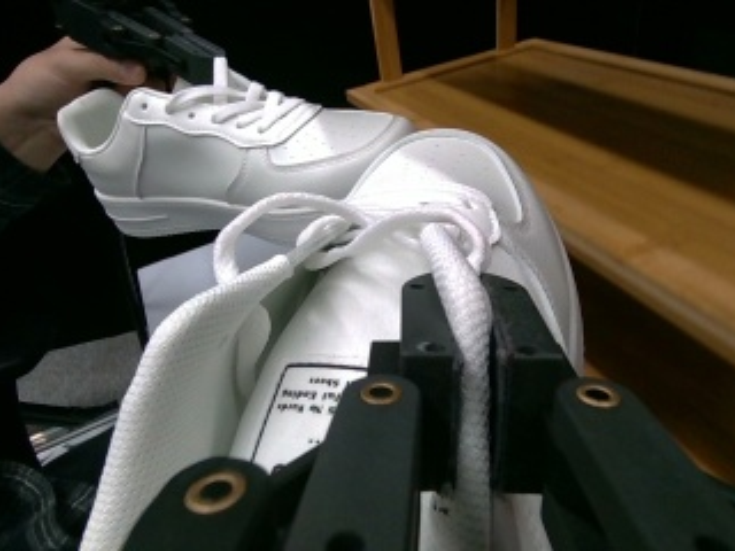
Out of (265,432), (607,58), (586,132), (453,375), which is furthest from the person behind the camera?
(607,58)

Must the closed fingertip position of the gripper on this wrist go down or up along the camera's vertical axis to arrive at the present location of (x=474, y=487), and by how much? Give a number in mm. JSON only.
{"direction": "down", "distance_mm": 27}

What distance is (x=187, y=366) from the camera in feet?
0.33

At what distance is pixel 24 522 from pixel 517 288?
460 millimetres

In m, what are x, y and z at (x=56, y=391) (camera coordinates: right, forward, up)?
(-0.813, 1.378, -0.305)

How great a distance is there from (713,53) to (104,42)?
1.62 meters

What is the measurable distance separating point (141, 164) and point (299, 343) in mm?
267

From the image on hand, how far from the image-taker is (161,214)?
37.2 centimetres

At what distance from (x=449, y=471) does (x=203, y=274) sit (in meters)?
0.59

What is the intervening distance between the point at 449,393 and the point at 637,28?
1.87 m

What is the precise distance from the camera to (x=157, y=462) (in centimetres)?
9.6

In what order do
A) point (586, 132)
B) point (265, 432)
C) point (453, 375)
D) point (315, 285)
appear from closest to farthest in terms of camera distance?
point (453, 375), point (265, 432), point (315, 285), point (586, 132)

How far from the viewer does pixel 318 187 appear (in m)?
0.32

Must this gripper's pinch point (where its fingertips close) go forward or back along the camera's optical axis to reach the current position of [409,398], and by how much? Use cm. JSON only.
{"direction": "back", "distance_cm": 4.2}

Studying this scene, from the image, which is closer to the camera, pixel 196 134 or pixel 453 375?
pixel 453 375

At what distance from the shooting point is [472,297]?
0.09 m

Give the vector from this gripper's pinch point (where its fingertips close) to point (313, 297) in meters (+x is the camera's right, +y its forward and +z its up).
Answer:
(-0.034, 0.037, 0.000)

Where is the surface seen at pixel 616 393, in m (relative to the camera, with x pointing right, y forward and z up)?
(0.036, 0.069, -0.017)

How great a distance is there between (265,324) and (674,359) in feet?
1.22

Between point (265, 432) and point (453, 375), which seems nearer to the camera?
point (453, 375)

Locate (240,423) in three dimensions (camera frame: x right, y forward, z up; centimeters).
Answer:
(-3.0, 12.1, -3.5)

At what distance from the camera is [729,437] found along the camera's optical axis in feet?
1.05

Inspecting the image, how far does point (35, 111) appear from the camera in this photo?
1.283ft

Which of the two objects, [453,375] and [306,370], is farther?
[306,370]

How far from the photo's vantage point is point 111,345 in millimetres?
1480

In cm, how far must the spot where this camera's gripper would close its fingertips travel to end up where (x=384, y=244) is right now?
4.6

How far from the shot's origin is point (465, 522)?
0.251 feet
